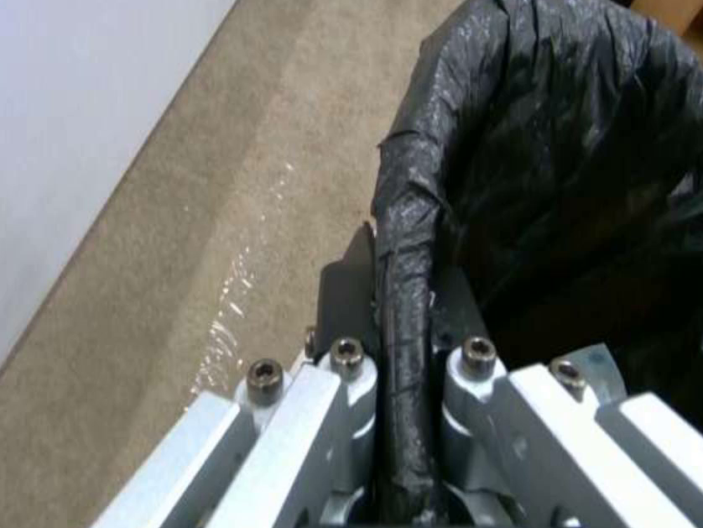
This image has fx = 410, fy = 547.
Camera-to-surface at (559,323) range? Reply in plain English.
Depth: 8.7 inches.

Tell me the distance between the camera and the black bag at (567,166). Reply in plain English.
Its depth is about 6.6 inches.

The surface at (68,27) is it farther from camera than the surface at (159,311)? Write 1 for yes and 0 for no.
0

